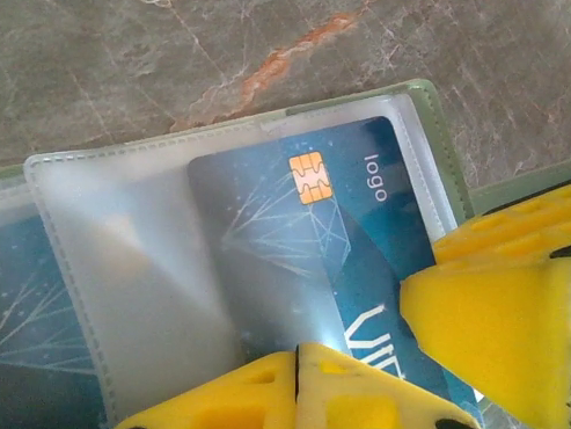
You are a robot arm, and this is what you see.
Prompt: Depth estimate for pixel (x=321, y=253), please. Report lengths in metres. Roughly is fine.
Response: Around 0.10m

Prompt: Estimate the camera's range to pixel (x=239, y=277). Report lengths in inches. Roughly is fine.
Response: Around 4in

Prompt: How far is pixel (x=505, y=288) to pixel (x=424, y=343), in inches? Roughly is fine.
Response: Around 1in

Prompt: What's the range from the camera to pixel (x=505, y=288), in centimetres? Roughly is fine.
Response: Around 9cm

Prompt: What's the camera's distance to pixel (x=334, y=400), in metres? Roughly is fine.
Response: Around 0.07m

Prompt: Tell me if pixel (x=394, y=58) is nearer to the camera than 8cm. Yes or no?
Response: No

